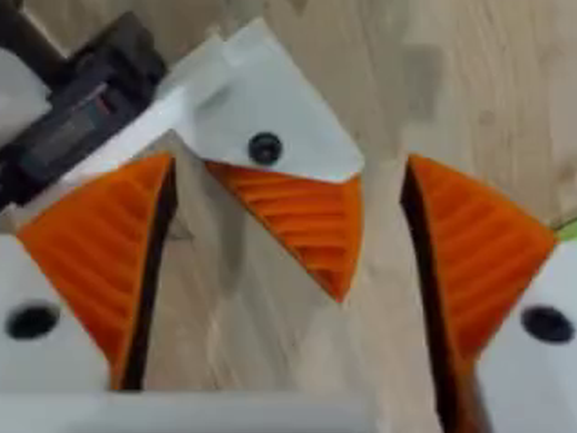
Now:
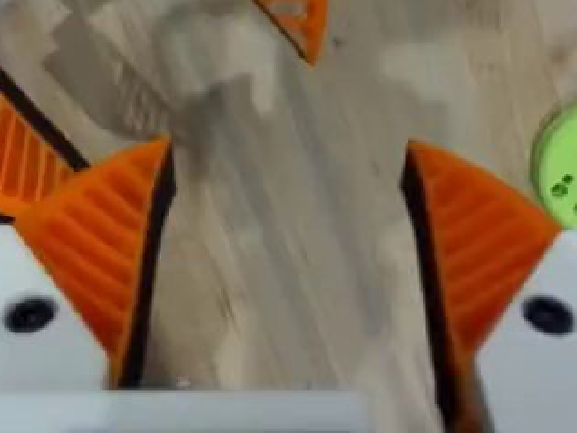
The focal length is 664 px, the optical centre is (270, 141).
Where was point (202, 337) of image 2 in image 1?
hidden
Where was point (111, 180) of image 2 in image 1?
on the gripper
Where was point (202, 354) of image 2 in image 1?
hidden
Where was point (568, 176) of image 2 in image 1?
hidden
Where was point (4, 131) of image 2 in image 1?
hidden
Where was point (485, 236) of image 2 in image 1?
on the gripper
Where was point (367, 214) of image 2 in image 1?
[360, 308]
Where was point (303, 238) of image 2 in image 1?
[296, 326]
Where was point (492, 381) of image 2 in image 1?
on the gripper
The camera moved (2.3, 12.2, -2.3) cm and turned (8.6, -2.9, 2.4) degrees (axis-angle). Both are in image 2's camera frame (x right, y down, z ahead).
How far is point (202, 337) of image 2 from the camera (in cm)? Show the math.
Same point in image 1: hidden, so can't triangulate
Depth: about 45.9 cm
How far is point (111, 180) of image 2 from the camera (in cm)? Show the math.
Same point in image 1: it moves with the camera, so can't triangulate
Depth: about 16.2 cm
